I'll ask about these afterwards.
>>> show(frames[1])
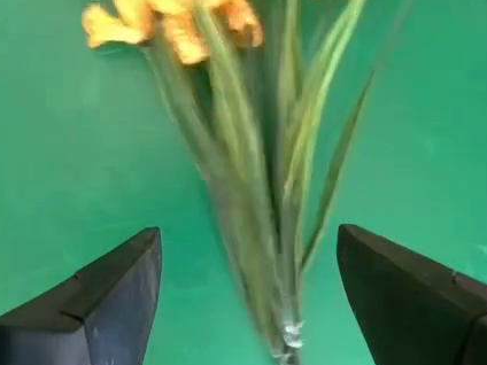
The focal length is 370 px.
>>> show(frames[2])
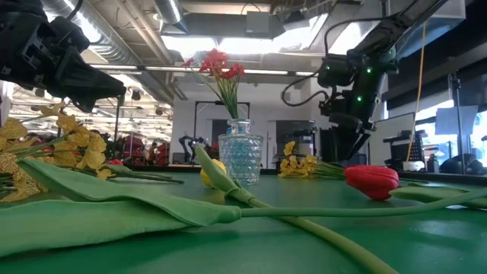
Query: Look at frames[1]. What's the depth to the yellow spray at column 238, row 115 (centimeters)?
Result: 13.2 centimetres.
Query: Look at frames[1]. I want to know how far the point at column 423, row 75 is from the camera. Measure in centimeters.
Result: 15.3 centimetres.
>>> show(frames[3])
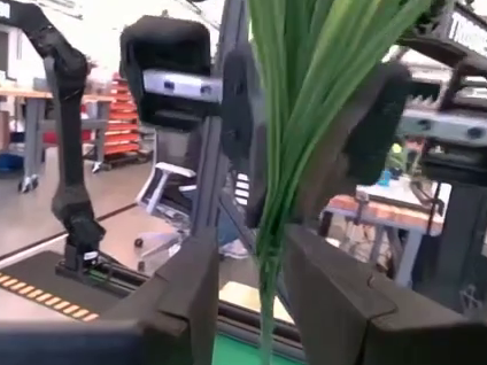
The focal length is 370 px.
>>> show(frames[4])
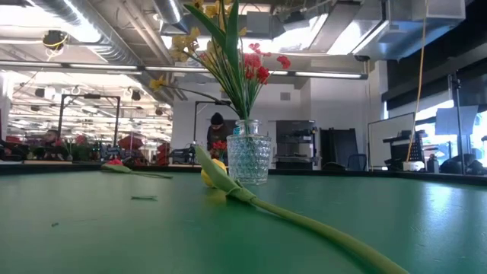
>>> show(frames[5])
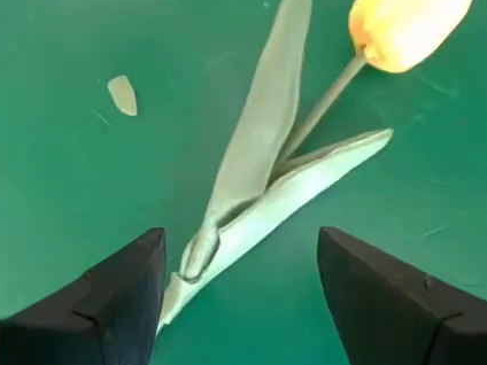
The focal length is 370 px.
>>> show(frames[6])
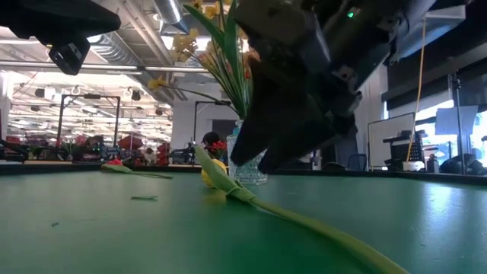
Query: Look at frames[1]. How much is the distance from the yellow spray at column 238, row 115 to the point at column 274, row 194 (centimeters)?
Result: 3.2 centimetres.
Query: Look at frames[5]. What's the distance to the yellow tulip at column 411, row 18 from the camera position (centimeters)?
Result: 12.7 centimetres.
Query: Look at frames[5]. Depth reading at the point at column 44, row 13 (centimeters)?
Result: 17.4 centimetres.
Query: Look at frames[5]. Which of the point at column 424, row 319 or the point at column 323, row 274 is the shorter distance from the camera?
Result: The point at column 424, row 319.
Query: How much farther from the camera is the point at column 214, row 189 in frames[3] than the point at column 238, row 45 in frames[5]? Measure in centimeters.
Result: 41.0 centimetres.
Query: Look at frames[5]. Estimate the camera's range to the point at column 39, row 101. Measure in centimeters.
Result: 15.6 centimetres.
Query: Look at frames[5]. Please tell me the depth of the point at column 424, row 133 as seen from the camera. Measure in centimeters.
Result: 13.5 centimetres.
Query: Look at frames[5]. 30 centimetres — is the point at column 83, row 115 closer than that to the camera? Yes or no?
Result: Yes.
